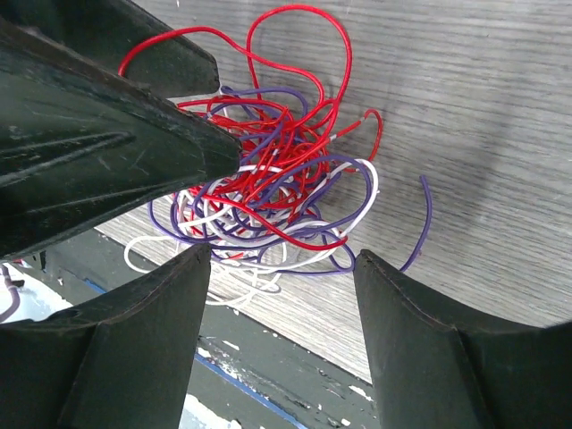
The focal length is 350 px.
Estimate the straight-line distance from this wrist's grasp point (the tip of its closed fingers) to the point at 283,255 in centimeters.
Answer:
4.4

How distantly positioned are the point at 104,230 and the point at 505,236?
277mm

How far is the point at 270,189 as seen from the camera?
0.138 m

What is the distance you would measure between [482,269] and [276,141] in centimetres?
10.2

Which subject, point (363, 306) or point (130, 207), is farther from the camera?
point (363, 306)

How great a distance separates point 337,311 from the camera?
18.9 cm

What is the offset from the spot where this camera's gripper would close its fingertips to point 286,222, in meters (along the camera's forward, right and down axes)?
(0.000, 0.002, -0.015)

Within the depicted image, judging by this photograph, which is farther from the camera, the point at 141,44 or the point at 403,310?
the point at 141,44

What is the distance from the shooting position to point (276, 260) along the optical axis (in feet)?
0.652

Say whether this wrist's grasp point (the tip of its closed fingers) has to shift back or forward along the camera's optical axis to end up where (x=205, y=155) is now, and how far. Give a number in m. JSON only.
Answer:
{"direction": "back", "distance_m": 0.042}

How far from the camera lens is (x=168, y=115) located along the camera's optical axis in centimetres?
9.4

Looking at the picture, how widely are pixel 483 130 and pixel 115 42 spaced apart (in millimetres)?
142

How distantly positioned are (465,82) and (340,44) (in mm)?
53

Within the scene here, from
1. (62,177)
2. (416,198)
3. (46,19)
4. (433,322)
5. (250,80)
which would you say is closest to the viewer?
(433,322)

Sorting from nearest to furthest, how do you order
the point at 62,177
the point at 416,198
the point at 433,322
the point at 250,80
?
the point at 433,322, the point at 62,177, the point at 416,198, the point at 250,80

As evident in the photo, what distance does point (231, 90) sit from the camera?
0.585ft

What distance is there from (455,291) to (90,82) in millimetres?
154

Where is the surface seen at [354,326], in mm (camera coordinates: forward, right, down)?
(187, 36, 60)

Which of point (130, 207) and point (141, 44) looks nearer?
point (130, 207)

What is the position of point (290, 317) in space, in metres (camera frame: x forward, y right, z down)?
(0.208, 0.002, 0.062)

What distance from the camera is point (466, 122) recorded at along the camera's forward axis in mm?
133

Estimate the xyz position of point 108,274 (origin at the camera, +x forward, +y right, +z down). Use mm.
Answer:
(299, -154, 52)

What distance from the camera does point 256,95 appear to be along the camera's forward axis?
17.4cm

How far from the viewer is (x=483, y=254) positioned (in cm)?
14.3

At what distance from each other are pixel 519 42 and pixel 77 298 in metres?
0.382

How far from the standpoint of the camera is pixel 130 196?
0.351ft

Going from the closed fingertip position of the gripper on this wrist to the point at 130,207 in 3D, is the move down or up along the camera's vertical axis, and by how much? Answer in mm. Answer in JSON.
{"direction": "up", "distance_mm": 20}
